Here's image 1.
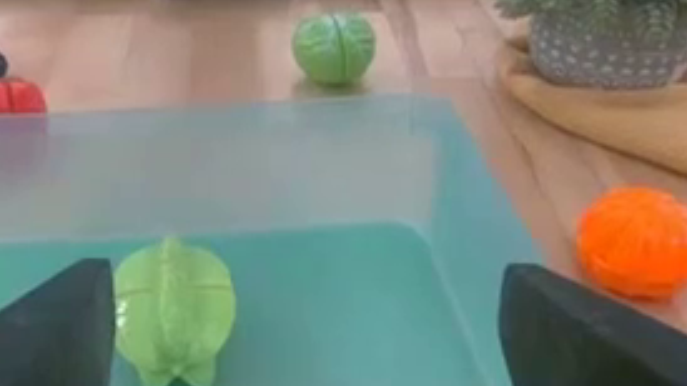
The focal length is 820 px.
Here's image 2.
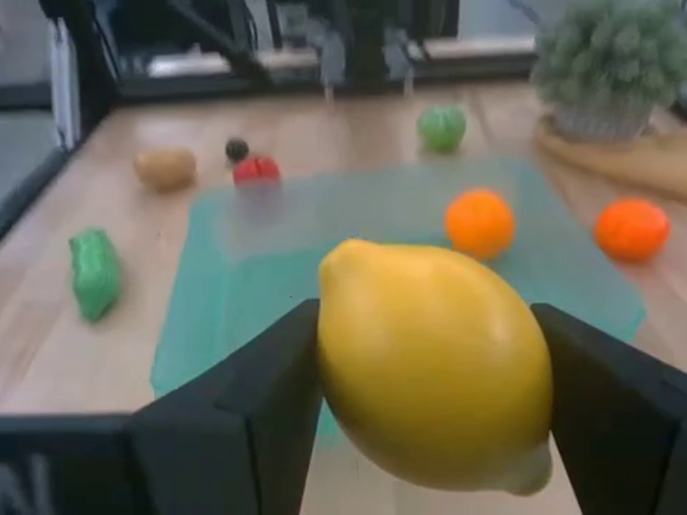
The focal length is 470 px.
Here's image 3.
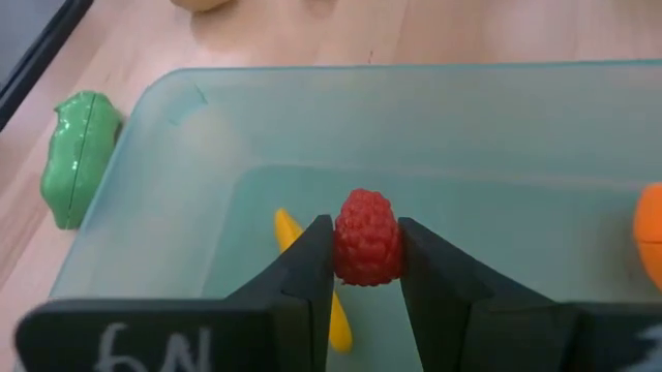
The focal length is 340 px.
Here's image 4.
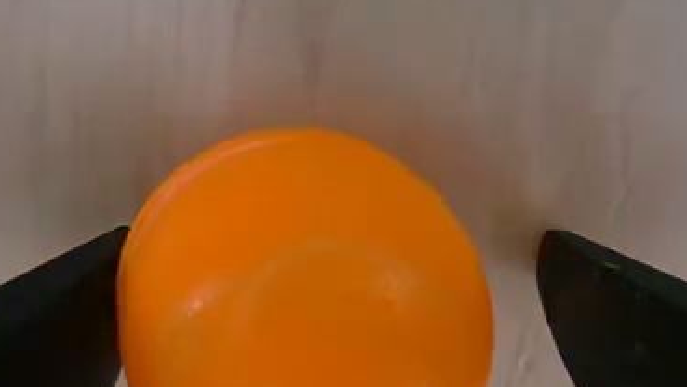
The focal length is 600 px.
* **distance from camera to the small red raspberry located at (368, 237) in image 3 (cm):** 9.2
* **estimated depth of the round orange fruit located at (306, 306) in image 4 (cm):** 7.8
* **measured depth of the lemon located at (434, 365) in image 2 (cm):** 7.6
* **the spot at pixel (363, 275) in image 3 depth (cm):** 9.1
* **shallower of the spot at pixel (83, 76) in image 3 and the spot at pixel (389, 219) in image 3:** spot at pixel (389, 219) in image 3
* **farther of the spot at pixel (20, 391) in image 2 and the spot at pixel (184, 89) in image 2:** spot at pixel (184, 89) in image 2
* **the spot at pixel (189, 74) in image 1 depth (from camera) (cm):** 52.9
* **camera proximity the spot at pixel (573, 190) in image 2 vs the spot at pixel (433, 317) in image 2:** spot at pixel (433, 317) in image 2
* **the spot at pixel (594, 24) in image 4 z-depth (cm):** 10.2
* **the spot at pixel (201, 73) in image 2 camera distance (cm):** 65.8
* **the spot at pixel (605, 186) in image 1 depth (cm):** 45.1
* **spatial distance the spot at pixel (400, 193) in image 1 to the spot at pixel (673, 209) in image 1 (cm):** 11.9
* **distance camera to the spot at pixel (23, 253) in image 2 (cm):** 42.4
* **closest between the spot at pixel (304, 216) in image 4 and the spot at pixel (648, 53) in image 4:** spot at pixel (304, 216) in image 4
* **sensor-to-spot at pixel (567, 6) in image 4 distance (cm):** 10.0
